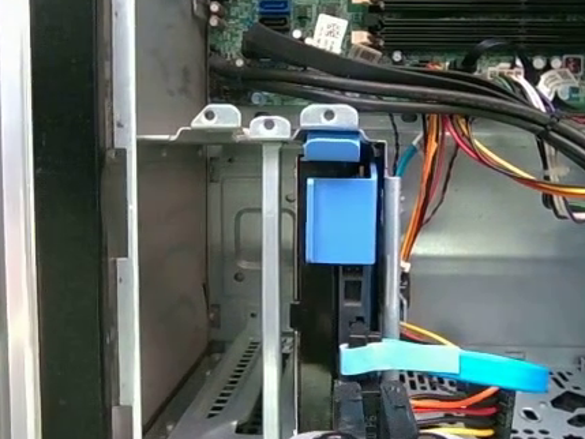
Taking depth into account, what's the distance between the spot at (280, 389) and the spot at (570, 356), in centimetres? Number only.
22.1
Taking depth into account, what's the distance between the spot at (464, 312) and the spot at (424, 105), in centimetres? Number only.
14.9
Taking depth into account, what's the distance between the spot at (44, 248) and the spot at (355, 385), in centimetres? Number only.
9.7
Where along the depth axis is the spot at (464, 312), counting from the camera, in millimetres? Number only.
321
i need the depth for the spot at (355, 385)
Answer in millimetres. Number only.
159
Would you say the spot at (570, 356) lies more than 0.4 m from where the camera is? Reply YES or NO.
NO
